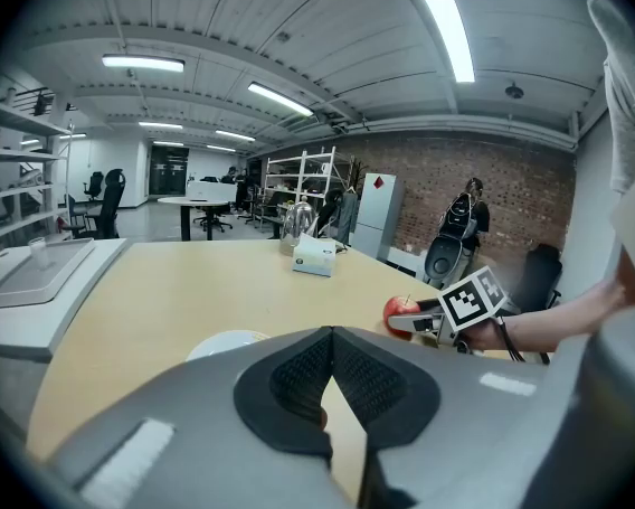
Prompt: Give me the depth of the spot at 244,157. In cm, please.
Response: ~533.4 centimetres.

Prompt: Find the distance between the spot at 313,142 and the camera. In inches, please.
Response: ~161.4 inches.

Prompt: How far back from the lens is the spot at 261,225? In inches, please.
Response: ~156.0 inches.

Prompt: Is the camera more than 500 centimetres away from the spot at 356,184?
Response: No.

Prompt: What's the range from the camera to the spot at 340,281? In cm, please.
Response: ~53.2 centimetres.

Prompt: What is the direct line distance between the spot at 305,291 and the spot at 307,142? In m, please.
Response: ~4.891 metres.

